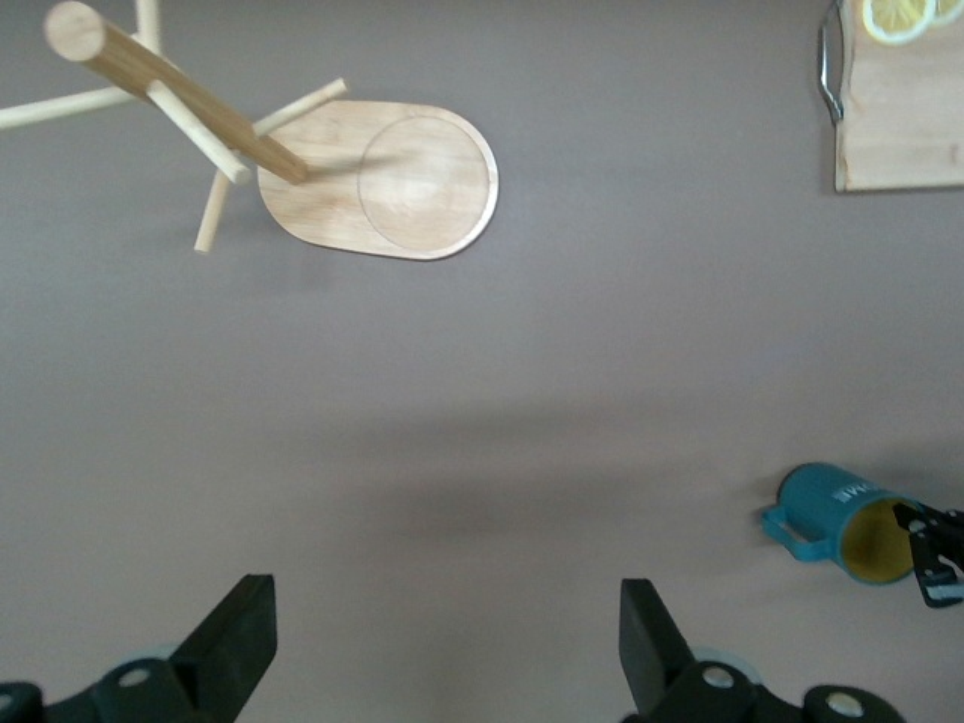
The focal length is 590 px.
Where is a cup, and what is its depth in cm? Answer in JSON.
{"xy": [832, 515], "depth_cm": 48.9}
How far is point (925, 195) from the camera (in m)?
0.538
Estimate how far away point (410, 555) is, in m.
0.583
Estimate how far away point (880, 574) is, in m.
0.484
